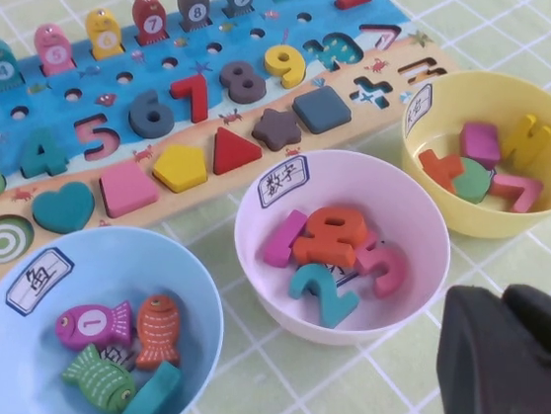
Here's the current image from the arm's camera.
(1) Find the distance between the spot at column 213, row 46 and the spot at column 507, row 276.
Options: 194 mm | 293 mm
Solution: 293 mm
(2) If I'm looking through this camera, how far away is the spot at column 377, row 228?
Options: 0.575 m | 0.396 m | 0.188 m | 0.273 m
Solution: 0.396 m
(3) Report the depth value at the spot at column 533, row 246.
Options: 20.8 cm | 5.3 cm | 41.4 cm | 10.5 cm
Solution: 41.4 cm
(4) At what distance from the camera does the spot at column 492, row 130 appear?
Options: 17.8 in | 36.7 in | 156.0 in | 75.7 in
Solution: 17.8 in
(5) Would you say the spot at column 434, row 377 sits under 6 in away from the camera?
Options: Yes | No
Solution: No
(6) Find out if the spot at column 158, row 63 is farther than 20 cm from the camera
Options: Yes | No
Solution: Yes
